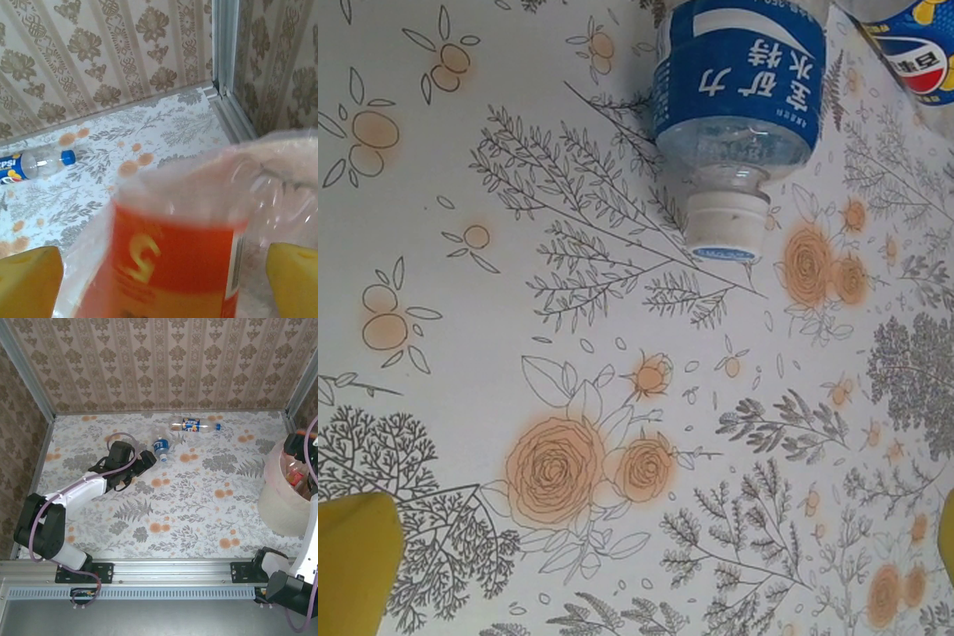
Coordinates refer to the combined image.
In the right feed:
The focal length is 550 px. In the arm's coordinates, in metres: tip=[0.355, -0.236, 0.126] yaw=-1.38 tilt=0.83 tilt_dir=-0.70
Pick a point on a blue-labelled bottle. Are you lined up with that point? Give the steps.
Blue-labelled bottle: pixel (741, 84)
Where the gripper would land if lowered straight down: (452, 432)
Offset right in the picture ≈ 0.077 m
Offset up in the picture ≈ 0.115 m
Picture right, in the arm's axes = (cos(yaw), sin(yaw)) = (cos(-1.38), sin(-1.38)) = (0.190, -0.982)
Picture up, in the arm's axes = (-sin(yaw), cos(yaw)) = (0.982, 0.190)
Move = offset right * picture right + offset up * picture up = 0.077 * (0.190, -0.982) + 0.115 * (0.982, 0.190) = (0.128, -0.054) m
Target = tip + move = (0.355, -0.236) + (0.128, -0.054) = (0.483, -0.290) m
Length of the move = sqrt(0.128^2 + (-0.054)^2) = 0.139 m
Lined up (within 0.02 m)? 0.139 >= 0.02, so no
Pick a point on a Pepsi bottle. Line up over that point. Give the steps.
Pepsi bottle: pixel (940, 35)
Where the gripper would land if lowered straight down: (452, 432)
Offset right in the picture ≈ 0.243 m
Offset up in the picture ≈ 0.191 m
Picture right, in the arm's axes = (cos(yaw), sin(yaw)) = (cos(-1.38), sin(-1.38)) = (0.190, -0.982)
Picture up, in the arm's axes = (-sin(yaw), cos(yaw)) = (0.982, 0.190)
Move = offset right * picture right + offset up * picture up = 0.243 * (0.190, -0.982) + 0.191 * (0.982, 0.190) = (0.234, -0.202) m
Target = tip + move = (0.355, -0.236) + (0.234, -0.202) = (0.589, -0.438) m
Length of the move = sqrt(0.234^2 + (-0.202)^2) = 0.309 m
Lined up to begin with (within 0.02 m)? 0.309 >= 0.02, so no
